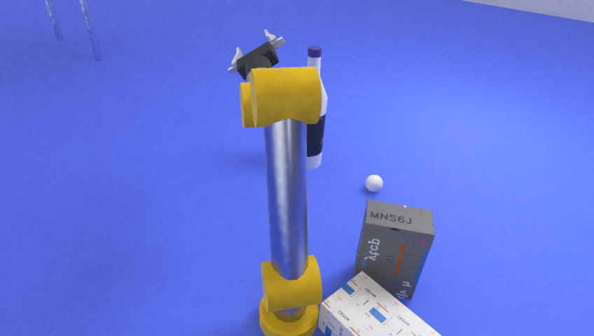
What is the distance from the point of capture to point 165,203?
81.2cm

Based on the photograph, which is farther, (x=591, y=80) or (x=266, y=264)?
(x=591, y=80)

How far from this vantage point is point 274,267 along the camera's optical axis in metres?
0.51

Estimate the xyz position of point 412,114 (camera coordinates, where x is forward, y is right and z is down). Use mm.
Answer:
(1233, 390, -181)

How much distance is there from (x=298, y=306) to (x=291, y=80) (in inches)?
12.49

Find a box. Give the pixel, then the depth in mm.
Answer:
[394, 246], 571 mm

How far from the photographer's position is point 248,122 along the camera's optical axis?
56.1 cm

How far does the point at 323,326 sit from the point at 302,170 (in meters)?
0.27

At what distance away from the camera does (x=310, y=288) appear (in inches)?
20.08

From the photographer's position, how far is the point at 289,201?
1.548 ft

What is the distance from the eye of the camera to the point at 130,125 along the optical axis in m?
1.09

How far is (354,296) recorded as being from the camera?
561 mm

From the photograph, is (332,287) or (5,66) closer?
(332,287)

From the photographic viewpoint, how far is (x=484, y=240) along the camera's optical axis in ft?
2.50

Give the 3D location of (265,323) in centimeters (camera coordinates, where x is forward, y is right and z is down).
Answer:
(55.2, -4.8, 23.6)

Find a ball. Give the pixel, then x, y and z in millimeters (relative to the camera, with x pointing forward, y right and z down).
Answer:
[374,183], at (853, 181, 35)

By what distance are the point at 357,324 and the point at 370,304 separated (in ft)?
0.14

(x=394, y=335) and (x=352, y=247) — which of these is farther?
(x=352, y=247)

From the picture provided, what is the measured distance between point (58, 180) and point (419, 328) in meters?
0.84
